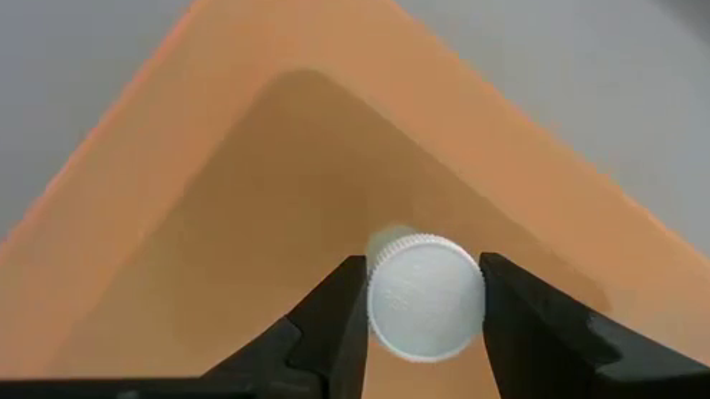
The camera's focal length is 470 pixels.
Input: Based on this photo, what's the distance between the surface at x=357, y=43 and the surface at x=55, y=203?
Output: Roughly 4.9 in in a straight line.
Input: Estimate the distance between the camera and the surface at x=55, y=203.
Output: Estimated at 6.8 in.
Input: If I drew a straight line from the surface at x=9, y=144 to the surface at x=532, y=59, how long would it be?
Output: Somewhere around 7.8 in.
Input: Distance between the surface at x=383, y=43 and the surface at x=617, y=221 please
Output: Roughly 4.6 in in a straight line.
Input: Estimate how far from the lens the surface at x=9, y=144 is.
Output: That's 6.9 in.
